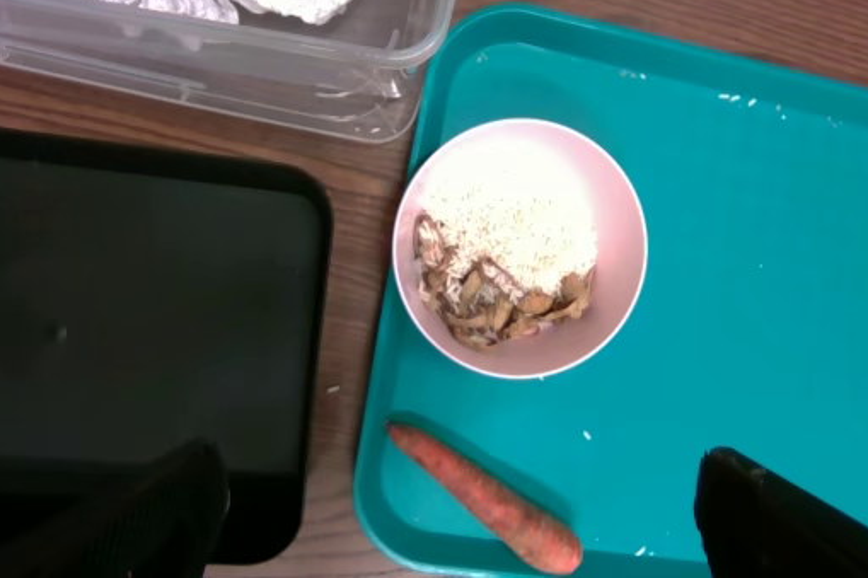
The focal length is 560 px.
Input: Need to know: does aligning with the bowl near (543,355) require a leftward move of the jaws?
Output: No.
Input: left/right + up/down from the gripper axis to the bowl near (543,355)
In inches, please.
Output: 1.5 inches right, 3.3 inches down.
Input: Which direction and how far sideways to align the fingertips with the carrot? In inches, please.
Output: 1.4 inches right.
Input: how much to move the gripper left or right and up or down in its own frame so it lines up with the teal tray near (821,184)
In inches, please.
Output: 8.3 inches right, 0.9 inches down.
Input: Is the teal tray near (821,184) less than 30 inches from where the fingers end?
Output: Yes.
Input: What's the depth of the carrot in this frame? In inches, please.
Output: Around 11.3 inches.
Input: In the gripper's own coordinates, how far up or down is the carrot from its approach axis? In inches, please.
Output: 6.9 inches down.
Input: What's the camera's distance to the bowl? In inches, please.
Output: Around 10.7 inches.
